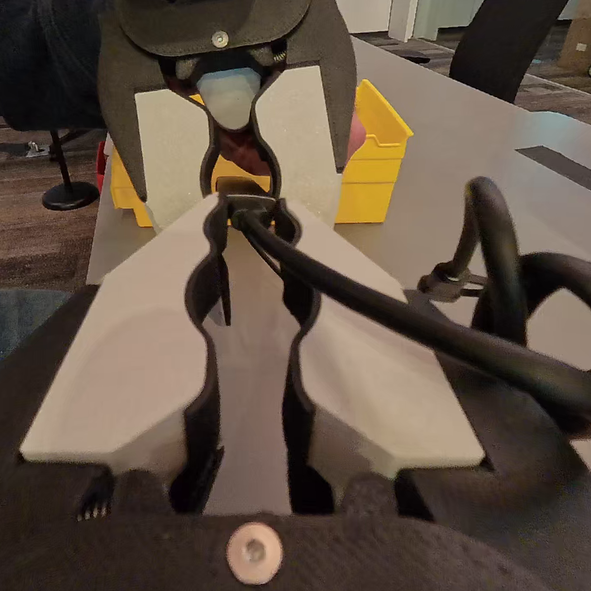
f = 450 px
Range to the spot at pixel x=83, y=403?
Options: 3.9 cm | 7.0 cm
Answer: 7.0 cm
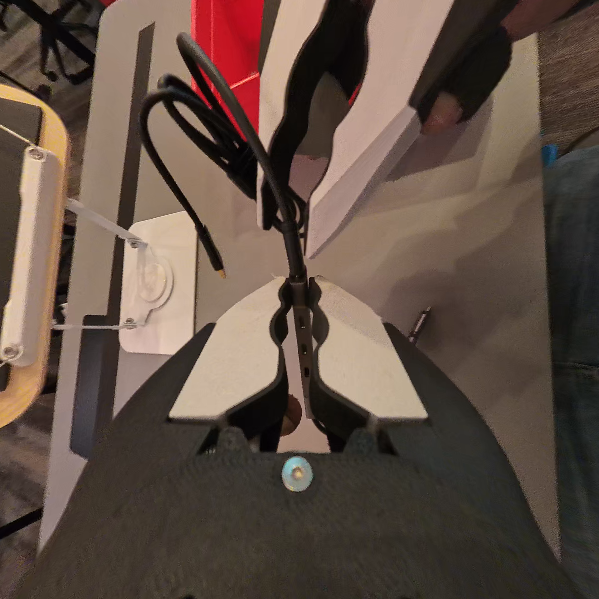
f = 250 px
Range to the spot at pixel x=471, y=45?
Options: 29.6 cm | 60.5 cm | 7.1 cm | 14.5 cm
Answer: 7.1 cm
